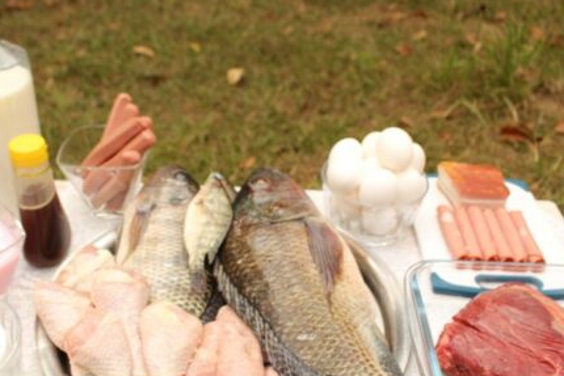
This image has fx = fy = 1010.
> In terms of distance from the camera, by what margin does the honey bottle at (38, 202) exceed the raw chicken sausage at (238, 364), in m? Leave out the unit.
0.151
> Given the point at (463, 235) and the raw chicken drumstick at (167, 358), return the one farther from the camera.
point at (463, 235)
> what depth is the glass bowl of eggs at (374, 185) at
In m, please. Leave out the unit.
1.132
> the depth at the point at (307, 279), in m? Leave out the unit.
1.020
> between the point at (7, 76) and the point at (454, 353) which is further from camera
point at (7, 76)
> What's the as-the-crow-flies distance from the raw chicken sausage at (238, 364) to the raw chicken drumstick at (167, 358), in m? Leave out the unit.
0.067
